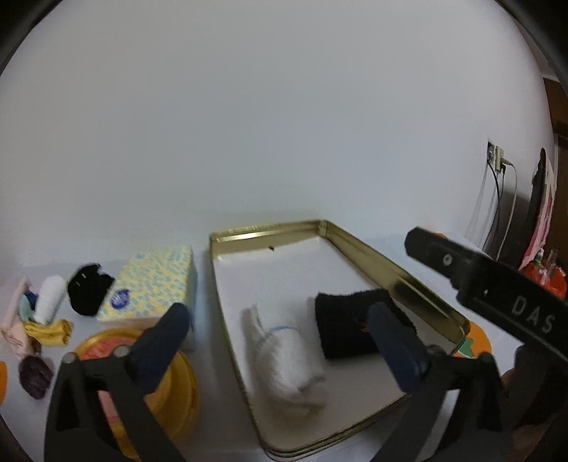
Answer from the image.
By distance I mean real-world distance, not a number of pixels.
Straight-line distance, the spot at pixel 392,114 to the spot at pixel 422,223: 27 cm.
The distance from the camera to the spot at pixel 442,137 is 35 cm.
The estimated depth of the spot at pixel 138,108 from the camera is 23 cm.
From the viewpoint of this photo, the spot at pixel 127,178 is 27 cm away.
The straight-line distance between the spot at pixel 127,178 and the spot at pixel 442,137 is 63 cm.
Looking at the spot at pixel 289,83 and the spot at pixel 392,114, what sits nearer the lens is the spot at pixel 289,83.
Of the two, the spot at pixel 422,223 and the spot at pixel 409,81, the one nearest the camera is the spot at pixel 409,81.
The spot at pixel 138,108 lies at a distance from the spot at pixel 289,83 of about 23 cm.
